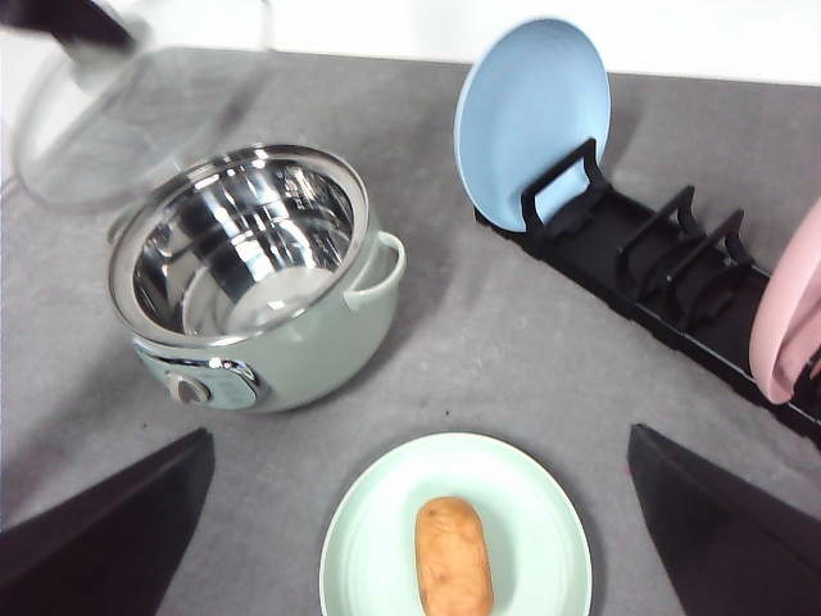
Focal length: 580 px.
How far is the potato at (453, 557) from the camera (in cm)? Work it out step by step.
Actual size ≈ 5.0 cm
Edges: (415, 562), (486, 553)
Apparent size = √((486 - 415)² + (562 - 553)²) = 72 px
Distance = focal length · actual size / apparent size = 580 · 5.0 / 72 = 40.3 cm
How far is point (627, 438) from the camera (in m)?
0.483
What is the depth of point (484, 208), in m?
0.575
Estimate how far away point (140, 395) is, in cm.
59.4
